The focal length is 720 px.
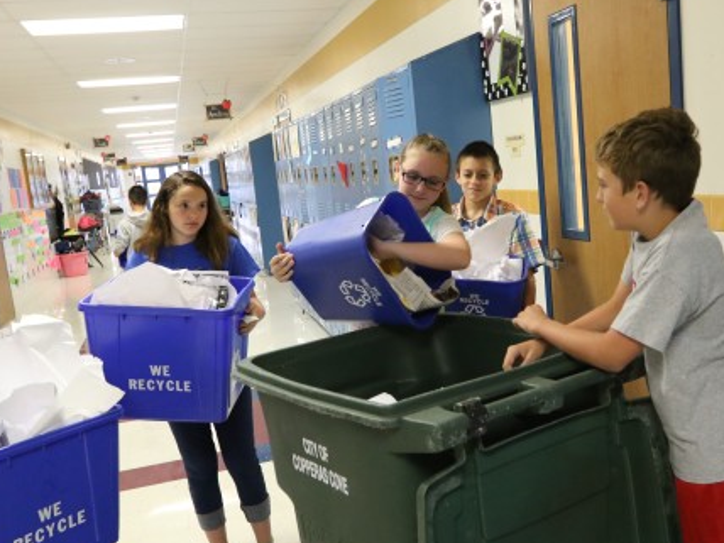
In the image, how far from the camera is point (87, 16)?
5684 millimetres

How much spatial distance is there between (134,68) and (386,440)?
317 inches

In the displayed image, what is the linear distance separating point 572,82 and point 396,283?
1530 mm

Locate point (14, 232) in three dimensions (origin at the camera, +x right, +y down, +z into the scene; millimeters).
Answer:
(-4975, -556, 10656)

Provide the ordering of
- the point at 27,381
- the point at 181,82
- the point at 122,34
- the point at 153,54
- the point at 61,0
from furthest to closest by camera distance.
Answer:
the point at 181,82 → the point at 153,54 → the point at 122,34 → the point at 61,0 → the point at 27,381

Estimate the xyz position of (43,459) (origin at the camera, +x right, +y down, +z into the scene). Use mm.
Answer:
(-669, 396, 1553)

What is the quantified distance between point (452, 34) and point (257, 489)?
2.60m

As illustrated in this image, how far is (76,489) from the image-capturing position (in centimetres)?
162

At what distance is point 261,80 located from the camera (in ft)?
34.5

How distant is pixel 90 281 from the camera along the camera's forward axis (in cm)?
1231

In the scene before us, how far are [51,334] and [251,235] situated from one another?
37.4 ft

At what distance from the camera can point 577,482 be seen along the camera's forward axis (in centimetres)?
132

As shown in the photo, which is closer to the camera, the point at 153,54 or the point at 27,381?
the point at 27,381

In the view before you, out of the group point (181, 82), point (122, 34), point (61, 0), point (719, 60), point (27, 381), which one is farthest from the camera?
point (181, 82)

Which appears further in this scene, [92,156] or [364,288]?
[92,156]

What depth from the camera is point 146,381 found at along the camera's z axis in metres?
2.19

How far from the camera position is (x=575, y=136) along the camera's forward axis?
9.40 feet

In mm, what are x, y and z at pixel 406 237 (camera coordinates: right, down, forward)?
(112, -84, 1779)

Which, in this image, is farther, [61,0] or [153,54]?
[153,54]

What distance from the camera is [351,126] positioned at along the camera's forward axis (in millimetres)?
5019

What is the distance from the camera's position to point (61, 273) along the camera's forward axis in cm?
1343

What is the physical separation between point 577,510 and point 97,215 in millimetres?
19902

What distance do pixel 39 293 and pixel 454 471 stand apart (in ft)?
36.3
